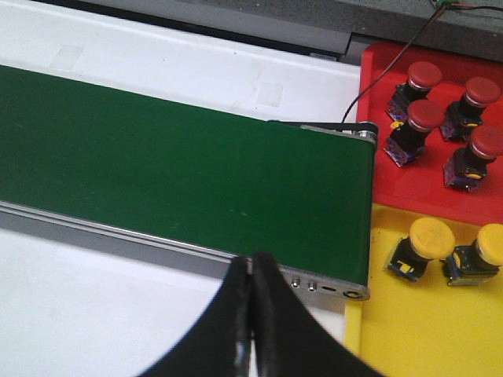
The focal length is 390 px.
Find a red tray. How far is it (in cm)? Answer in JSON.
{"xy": [413, 188], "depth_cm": 44.3}
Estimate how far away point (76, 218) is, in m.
0.328
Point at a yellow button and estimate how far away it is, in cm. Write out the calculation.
Pixel: (432, 239)
Edge pixels: (410, 238), (454, 238)
Size in pixels = 454 - 410 = 44 px
Real size ≈ 3.6 cm
Depth = focal length × real size / size in pixels = 390 × 3.6 / 44 = 31.9 cm
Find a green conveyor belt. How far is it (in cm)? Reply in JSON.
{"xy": [240, 184], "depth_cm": 35.6}
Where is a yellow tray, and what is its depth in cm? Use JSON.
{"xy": [427, 327], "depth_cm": 36.3}
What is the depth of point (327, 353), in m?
0.066
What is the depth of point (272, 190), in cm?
35.5
